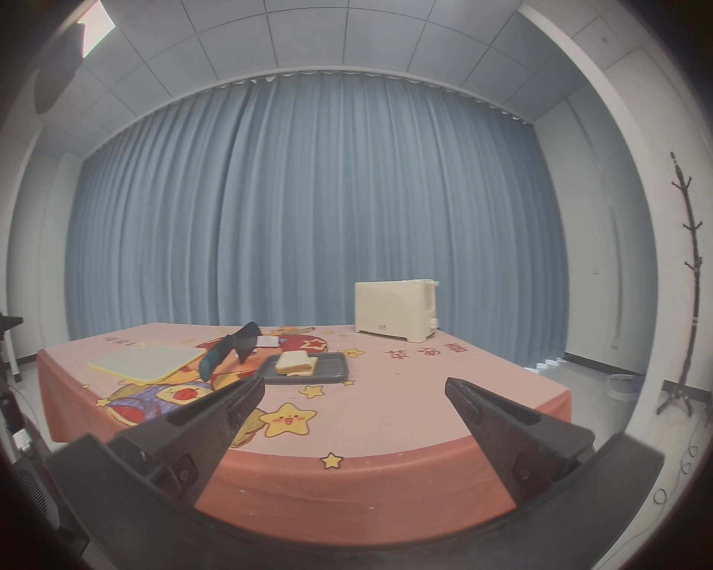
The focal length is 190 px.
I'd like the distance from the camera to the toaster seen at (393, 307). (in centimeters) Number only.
50.3
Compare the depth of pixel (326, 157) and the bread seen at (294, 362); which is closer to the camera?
bread seen at (294, 362)
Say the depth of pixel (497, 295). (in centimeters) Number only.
127.4
